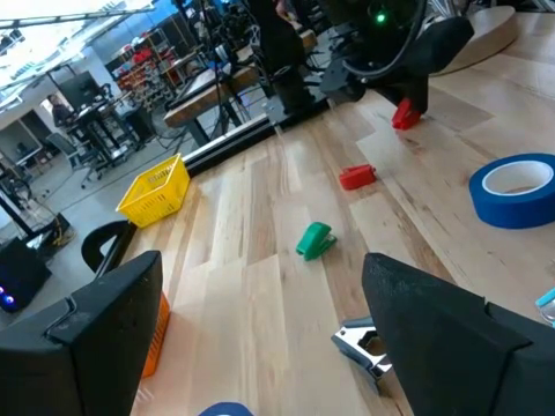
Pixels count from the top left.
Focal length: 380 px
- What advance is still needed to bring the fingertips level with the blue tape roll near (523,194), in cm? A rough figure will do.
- 14 cm
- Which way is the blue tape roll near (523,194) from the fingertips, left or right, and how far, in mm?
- 187 mm right
